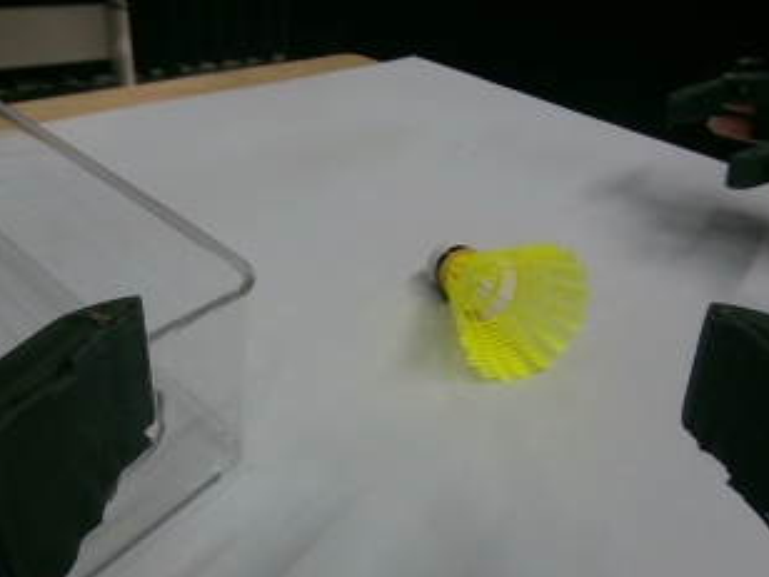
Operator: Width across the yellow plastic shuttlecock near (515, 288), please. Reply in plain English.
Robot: Something like 5.9 centimeters.
